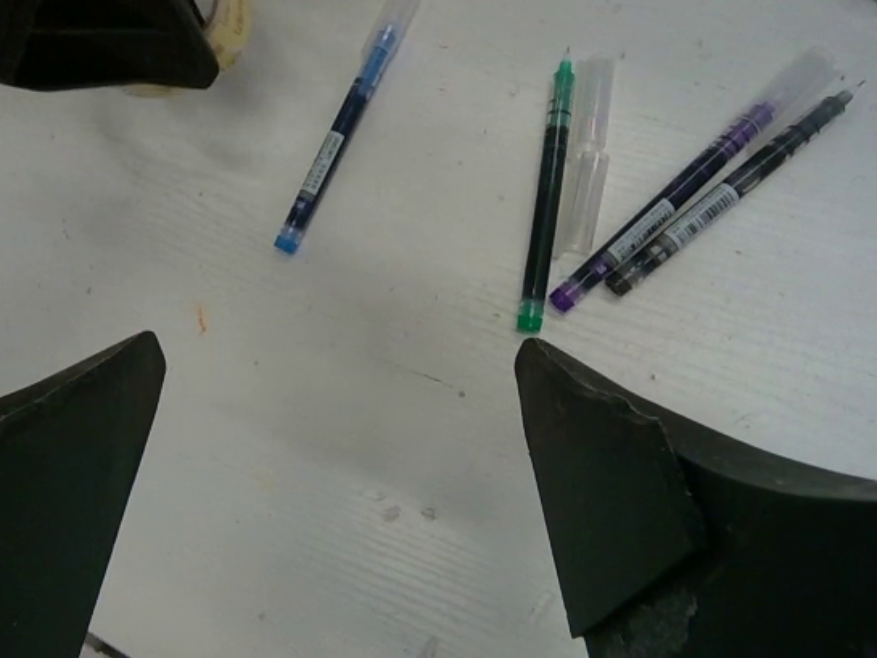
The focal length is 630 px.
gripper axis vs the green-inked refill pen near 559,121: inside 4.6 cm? no
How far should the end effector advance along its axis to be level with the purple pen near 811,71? 14.0 cm
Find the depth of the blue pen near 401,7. 29.6 cm
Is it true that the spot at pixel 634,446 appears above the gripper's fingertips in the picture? no
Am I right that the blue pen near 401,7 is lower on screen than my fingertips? no
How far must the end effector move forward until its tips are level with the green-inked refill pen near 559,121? 13.5 cm
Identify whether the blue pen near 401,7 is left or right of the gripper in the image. right
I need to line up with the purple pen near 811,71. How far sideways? 18.2 cm to the right
